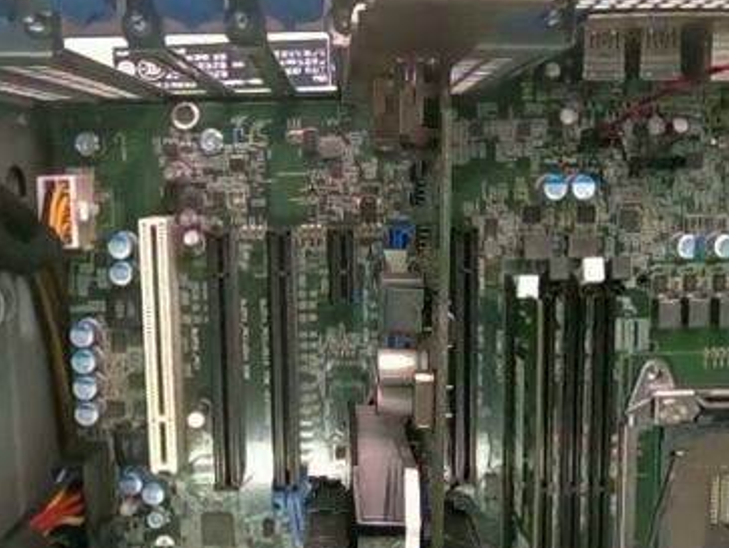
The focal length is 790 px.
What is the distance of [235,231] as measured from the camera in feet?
0.88

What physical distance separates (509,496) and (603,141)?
0.13 meters

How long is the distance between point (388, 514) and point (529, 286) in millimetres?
137

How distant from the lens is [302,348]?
27.4 cm

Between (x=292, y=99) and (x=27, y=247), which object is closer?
(x=27, y=247)

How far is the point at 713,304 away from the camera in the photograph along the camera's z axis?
0.897 ft

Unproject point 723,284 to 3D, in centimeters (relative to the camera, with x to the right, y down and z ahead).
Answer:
(12.4, 0.3, 27.4)

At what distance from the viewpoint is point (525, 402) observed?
27.5 cm

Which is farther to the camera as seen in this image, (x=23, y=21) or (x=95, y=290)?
(x=95, y=290)

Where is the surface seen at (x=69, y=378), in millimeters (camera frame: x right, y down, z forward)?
(-104, 37, 275)

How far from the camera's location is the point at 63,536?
253 mm

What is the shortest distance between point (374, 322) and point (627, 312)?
3.45 inches

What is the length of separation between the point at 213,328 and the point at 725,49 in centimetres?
18.5

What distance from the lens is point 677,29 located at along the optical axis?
9.74 inches

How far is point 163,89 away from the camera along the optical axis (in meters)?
0.23

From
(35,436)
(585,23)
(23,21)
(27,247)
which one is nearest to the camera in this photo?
(23,21)

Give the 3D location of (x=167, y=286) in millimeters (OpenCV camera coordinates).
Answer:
(-65, 4, 259)

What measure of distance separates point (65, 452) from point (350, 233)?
0.13 m

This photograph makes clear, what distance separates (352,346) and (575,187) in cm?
9.2

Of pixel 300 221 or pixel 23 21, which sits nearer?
pixel 23 21

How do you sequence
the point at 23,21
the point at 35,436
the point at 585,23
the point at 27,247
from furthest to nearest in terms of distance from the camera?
the point at 35,436, the point at 585,23, the point at 27,247, the point at 23,21

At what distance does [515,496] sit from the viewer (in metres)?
0.28

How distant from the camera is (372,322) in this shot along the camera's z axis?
273mm
